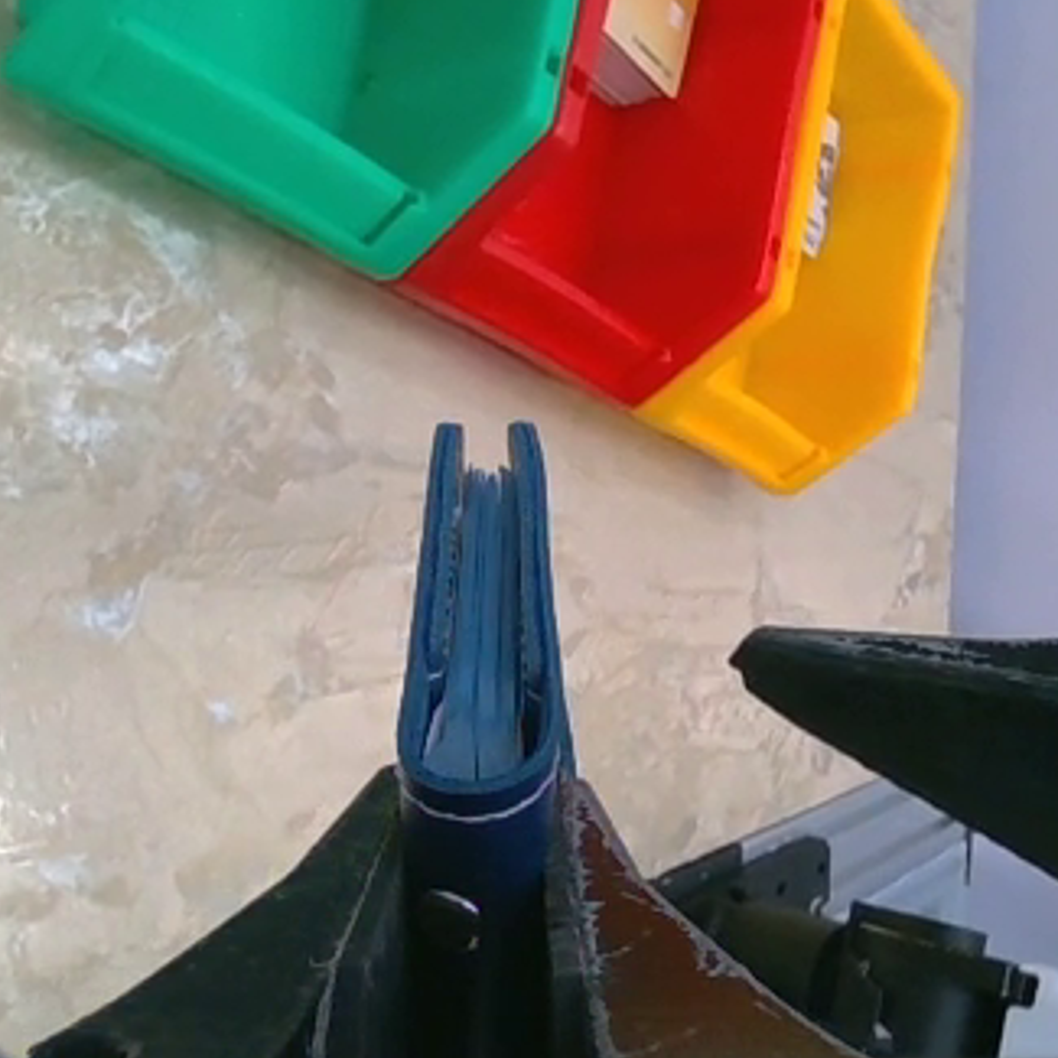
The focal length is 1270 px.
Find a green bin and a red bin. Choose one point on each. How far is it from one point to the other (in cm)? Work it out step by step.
Green bin: pixel (333, 76), depth: about 37.8 cm
Red bin: pixel (623, 245), depth: about 46.4 cm
Gap across the image: about 9.5 cm
Depth gap = 46.4 - 37.8 = 8.6 cm
Straight-line distance = sqrt(gap across the image^2 + depth gap^2) = sqrt(9.5^2 + 8.6^2) = 12.8 cm
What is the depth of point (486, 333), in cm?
40.5
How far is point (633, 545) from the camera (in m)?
0.52
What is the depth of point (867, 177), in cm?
54.7
